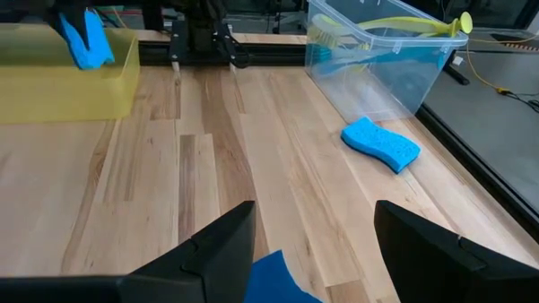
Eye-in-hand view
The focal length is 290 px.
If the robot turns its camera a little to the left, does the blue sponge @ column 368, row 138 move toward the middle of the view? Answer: No
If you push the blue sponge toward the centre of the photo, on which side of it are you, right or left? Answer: Right
